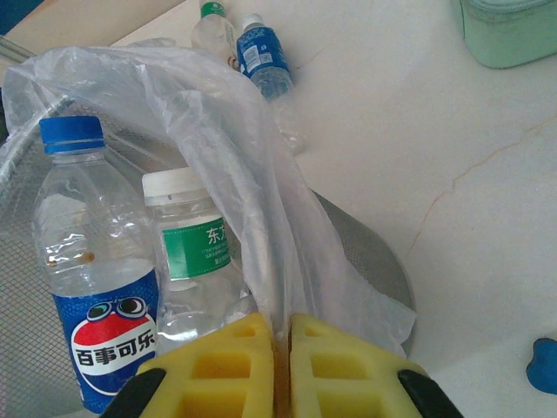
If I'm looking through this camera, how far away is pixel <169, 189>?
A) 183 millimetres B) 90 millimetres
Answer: A
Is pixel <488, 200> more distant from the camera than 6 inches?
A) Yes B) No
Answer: A
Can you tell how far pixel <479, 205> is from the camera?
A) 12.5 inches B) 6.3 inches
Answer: A
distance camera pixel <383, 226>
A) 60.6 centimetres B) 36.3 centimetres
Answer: B
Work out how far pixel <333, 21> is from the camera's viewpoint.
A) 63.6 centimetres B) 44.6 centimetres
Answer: B
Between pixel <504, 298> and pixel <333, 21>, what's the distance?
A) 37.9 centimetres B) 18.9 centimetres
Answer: A
